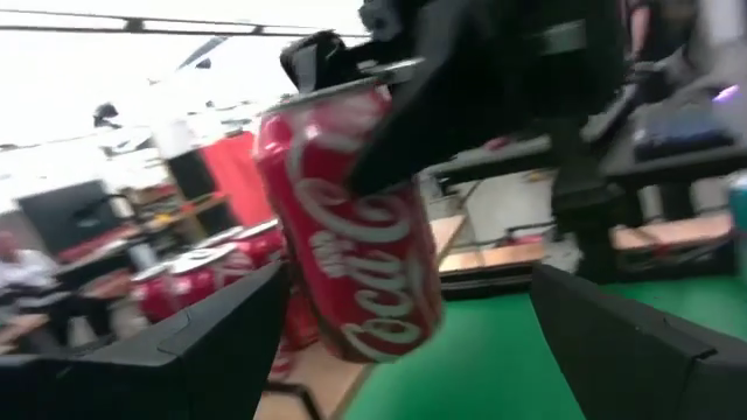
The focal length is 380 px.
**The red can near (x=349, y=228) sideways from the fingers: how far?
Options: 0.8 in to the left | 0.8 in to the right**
0.8 in to the left

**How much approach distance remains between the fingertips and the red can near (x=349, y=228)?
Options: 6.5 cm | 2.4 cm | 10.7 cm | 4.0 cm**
4.0 cm

